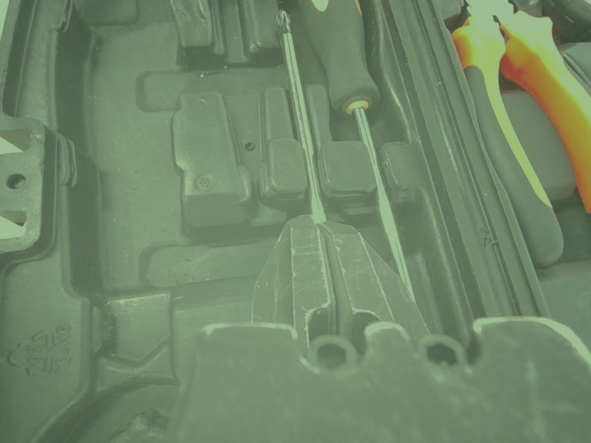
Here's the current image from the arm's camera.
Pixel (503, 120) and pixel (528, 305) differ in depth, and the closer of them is pixel (528, 305).
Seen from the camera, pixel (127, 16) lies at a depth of 15.2 centimeters.
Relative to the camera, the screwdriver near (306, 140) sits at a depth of 12.7 centimeters.
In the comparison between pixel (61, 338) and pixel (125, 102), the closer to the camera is pixel (61, 338).
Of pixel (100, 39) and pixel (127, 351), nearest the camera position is pixel (127, 351).
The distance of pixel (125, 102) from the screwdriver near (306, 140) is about 7.3 centimeters.
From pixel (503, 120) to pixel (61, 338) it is 15.8 centimeters.
